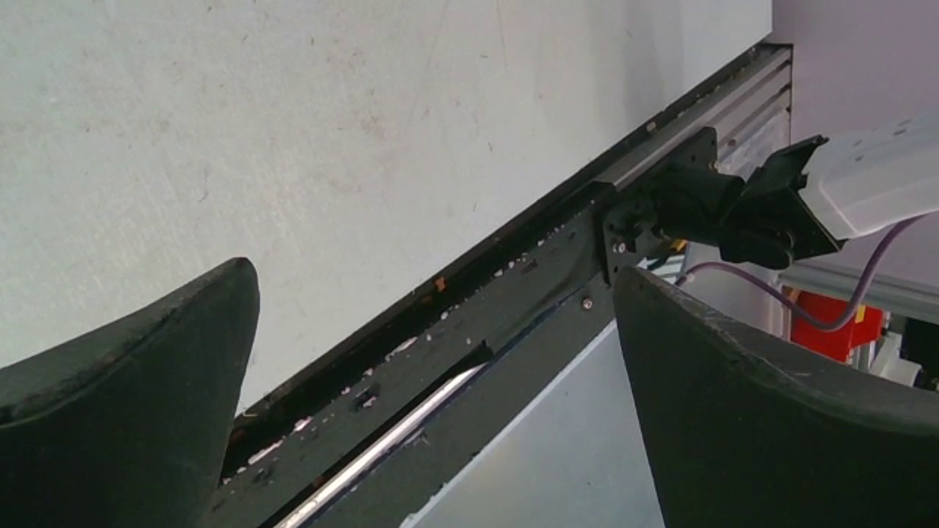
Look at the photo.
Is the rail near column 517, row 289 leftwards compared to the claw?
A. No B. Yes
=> A
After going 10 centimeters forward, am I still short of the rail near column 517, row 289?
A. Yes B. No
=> A
